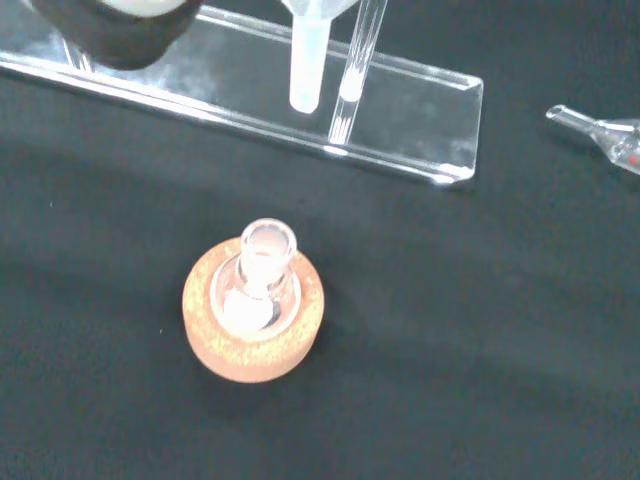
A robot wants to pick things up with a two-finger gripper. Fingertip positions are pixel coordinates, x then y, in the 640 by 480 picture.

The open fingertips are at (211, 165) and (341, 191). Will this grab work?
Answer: No

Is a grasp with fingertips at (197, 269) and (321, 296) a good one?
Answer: Yes

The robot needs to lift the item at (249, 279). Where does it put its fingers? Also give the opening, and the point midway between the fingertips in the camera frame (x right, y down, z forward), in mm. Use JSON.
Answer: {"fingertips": [[192, 255], [326, 301]], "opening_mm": 72, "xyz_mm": [-32, 19, 310]}

